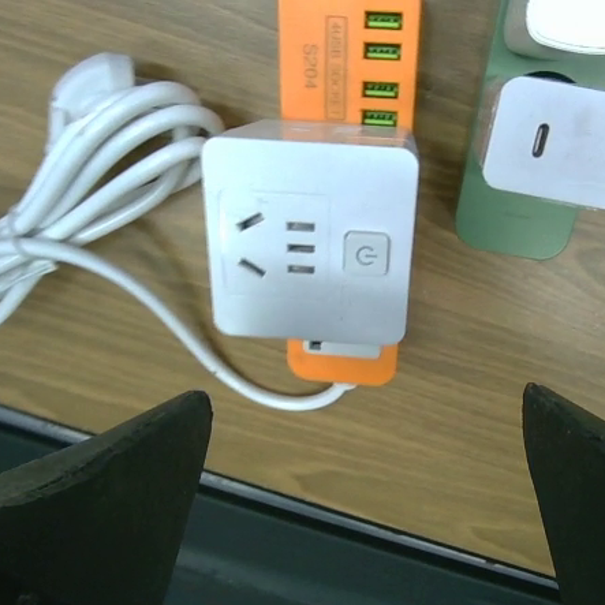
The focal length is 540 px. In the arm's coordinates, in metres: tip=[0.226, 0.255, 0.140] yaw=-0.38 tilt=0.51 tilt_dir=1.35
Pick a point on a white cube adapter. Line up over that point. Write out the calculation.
White cube adapter: pixel (542, 27)
Where the gripper would land: (394, 286)
Offset right in the image: about 0.043 m
Offset up in the image: about 0.092 m
Image right, in the arm's axes = (cos(yaw), sin(yaw)) = (cos(-0.38), sin(-0.38)) = (0.929, -0.371)
Image up, in the arm's axes = (-sin(yaw), cos(yaw)) = (0.371, 0.929)
Move = offset right * image right + offset up * image up = 0.043 * (0.929, -0.371) + 0.092 * (0.371, 0.929) = (0.074, 0.070) m
New position = tip + move = (0.226, 0.255) + (0.074, 0.070) = (0.300, 0.325) m
Length of the move = sqrt(0.074^2 + 0.070^2) = 0.102 m
Lined up before moving (within 0.02 m)? 0.102 >= 0.02, so no
